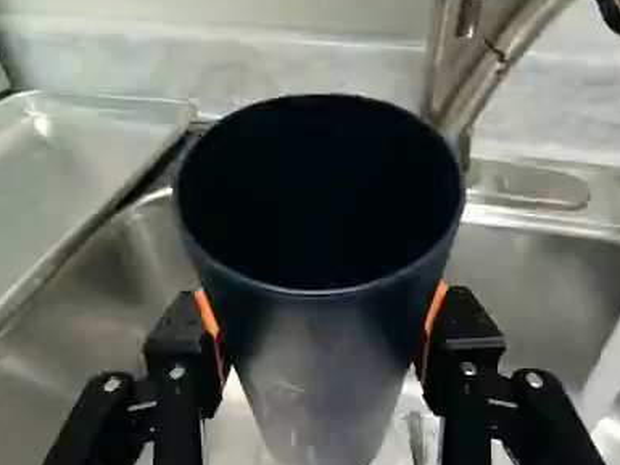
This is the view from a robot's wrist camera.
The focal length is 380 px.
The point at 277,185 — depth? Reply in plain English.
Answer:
The camera is 14.3 centimetres from the point at 277,185.
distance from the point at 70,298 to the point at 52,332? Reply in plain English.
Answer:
Just about 2.4 centimetres.
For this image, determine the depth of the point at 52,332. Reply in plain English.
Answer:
Roughly 27.8 centimetres from the viewpoint.
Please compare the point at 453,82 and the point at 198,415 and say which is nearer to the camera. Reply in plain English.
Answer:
the point at 198,415
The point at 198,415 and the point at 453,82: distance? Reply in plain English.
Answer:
Around 24.5 centimetres.
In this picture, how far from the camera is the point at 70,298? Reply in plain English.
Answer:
Its depth is about 28.6 centimetres.
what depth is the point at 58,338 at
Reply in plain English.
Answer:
Maybe 28.4 centimetres.
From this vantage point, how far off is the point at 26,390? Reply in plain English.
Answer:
About 26.6 centimetres from the camera.
